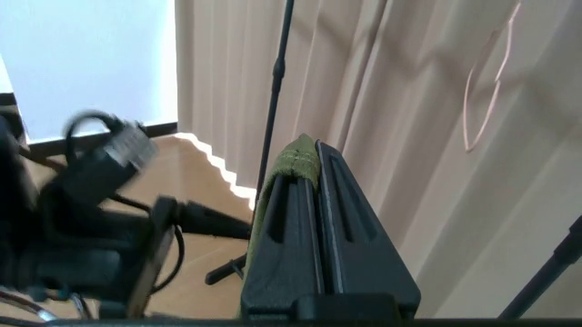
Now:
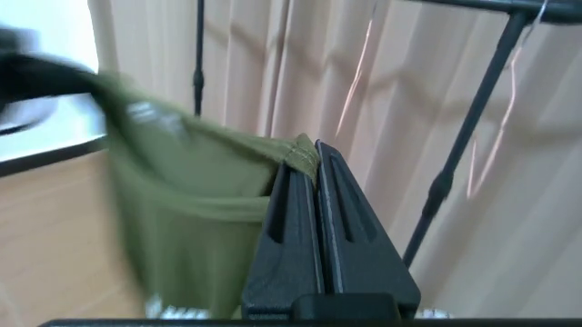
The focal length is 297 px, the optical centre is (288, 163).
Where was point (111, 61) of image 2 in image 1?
[187, 53]
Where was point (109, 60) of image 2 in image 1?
[186, 52]
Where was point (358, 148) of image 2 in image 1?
[453, 159]
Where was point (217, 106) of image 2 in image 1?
[291, 101]
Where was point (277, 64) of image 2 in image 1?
[365, 58]
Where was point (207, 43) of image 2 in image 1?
[289, 34]
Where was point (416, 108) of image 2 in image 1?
[540, 117]
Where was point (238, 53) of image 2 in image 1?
[323, 44]
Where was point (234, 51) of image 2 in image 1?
[317, 43]
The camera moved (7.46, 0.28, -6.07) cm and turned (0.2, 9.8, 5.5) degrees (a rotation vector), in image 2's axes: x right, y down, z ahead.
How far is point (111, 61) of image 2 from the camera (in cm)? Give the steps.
Match in image 1: (187, 53)
Lens distortion: small
With the camera's turn undone = (187, 53) rotated by (-0.2, -9.8, -5.5) degrees = (115, 59)
Parallax in x = 115 - 111 = 4 px, too small to triangulate
Estimated depth: about 133.3 cm
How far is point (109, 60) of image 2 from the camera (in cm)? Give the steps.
Match in image 1: (186, 52)
Lens distortion: small
With the camera's turn undone = (186, 52) rotated by (-0.2, -9.8, -5.5) degrees = (114, 58)
Parallax in x = 114 - 109 = 5 px, too small to triangulate
Estimated depth: about 133.4 cm
